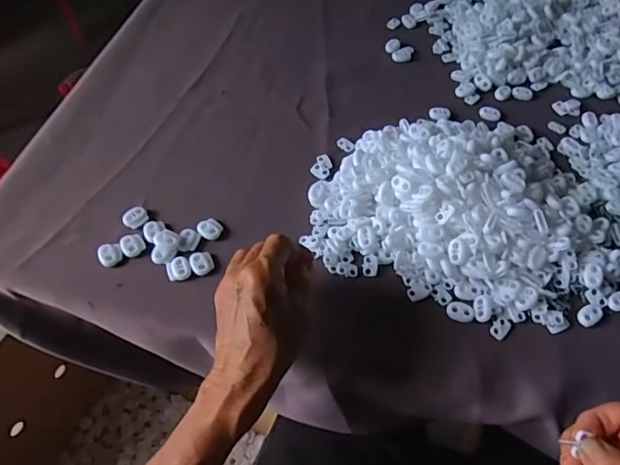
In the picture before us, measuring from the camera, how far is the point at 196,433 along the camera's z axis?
0.312 meters

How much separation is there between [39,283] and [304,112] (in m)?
0.303

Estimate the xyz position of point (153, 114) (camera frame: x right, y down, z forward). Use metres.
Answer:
(-0.167, -0.127, 0.543)

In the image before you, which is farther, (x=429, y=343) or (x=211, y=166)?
(x=211, y=166)

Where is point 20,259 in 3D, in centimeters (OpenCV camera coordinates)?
(-25.4, 2.3, 44.9)

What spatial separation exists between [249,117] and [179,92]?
87mm

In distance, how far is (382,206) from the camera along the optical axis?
0.452 m

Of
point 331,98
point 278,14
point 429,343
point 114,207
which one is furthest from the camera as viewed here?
point 278,14

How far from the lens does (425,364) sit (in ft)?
1.283

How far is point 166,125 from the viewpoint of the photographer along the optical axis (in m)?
0.539

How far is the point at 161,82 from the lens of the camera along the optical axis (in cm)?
55.7

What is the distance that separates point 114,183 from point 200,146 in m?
0.092

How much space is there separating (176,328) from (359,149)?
0.236 m

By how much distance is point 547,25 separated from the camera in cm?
61.3

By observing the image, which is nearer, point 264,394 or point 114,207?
point 264,394

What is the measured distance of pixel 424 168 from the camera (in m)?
0.444

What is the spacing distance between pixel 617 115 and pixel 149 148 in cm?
50.5

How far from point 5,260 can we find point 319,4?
1.529 feet

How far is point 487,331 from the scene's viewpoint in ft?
1.330

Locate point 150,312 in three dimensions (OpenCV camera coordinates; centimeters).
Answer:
(-13.1, 6.6, 41.7)

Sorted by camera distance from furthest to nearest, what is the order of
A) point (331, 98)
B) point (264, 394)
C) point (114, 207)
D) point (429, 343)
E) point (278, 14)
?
point (278, 14) > point (331, 98) > point (114, 207) > point (429, 343) > point (264, 394)

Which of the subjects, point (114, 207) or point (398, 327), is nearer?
point (398, 327)

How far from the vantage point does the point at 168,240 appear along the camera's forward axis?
444 mm
